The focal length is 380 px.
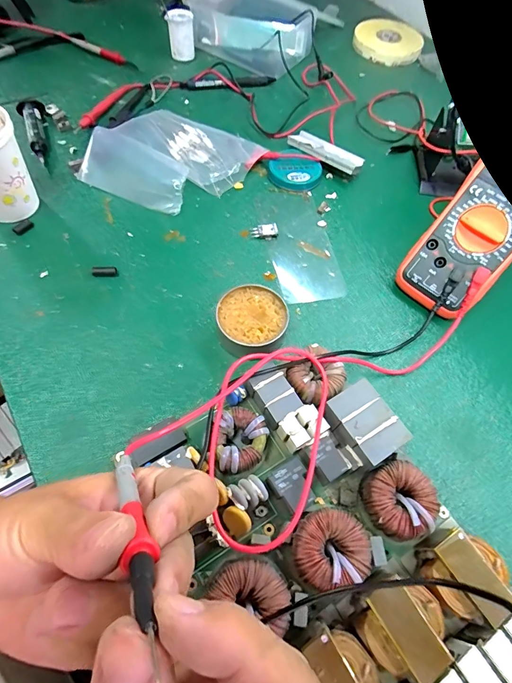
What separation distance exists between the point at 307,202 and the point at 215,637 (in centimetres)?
42.9

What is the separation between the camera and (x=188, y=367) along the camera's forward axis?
33.5cm

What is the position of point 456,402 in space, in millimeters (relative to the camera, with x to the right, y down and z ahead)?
(178, 54, 335)

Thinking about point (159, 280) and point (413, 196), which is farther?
point (413, 196)

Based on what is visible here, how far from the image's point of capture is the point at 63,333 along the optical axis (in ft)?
1.117

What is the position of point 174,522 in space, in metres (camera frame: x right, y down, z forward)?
(-0.032, 0.071, 0.149)

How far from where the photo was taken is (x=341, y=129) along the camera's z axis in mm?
511

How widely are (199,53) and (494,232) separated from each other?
52.3cm

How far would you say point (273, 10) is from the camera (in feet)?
2.204

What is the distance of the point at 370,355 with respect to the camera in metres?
0.351

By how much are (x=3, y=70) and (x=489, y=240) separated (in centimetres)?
66.7

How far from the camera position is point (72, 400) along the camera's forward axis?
31.3 centimetres

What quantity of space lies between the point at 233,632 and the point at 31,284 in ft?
1.197

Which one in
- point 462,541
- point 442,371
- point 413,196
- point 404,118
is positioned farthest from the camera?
point 404,118

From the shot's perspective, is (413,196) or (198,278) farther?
(413,196)

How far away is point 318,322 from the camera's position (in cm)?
36.8

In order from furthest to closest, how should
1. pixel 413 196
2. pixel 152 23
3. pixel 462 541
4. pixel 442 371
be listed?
pixel 152 23 > pixel 413 196 > pixel 442 371 > pixel 462 541

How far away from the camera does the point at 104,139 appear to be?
428 mm

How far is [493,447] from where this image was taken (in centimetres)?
31.6

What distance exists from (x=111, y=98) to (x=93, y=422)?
17.37 inches

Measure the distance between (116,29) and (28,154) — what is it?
0.331m

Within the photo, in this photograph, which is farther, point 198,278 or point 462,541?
point 198,278

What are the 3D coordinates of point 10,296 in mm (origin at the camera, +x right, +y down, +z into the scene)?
(-231, -42, 356)
